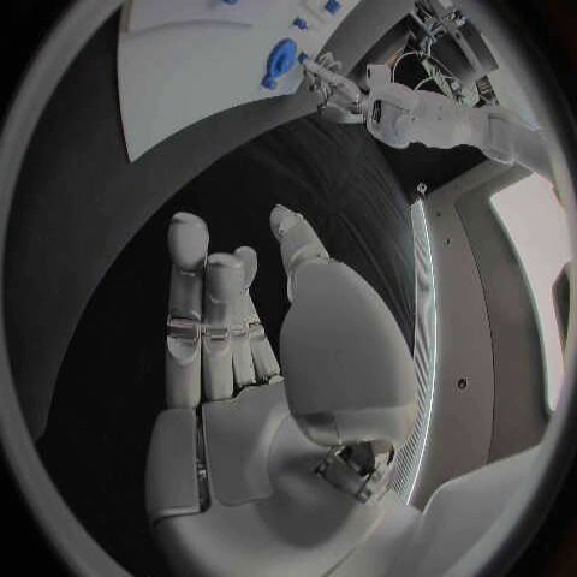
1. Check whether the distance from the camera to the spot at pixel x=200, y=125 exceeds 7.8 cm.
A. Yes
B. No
A.
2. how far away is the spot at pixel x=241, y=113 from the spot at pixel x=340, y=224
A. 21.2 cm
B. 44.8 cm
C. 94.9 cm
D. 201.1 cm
C.
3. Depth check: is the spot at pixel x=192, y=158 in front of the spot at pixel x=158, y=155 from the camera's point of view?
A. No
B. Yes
A.
